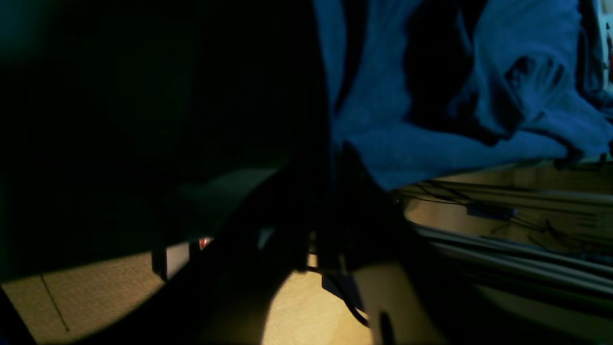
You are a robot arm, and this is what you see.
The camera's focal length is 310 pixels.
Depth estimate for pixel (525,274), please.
24.3 cm
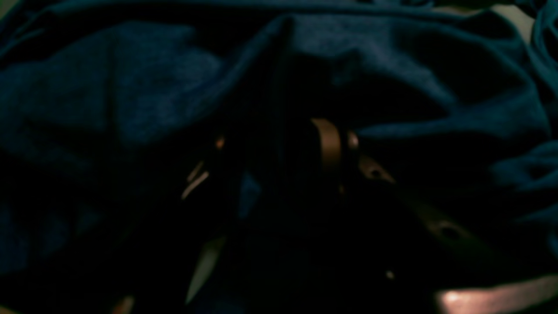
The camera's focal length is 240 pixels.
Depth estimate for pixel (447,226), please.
5.7 cm
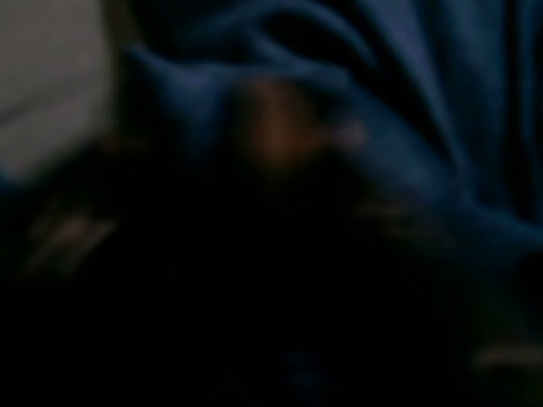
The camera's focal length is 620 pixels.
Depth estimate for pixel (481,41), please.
15.7 cm
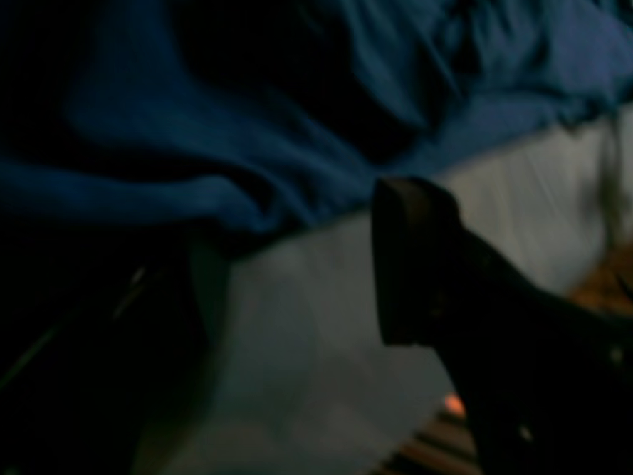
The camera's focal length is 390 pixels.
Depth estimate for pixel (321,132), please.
13.1 cm
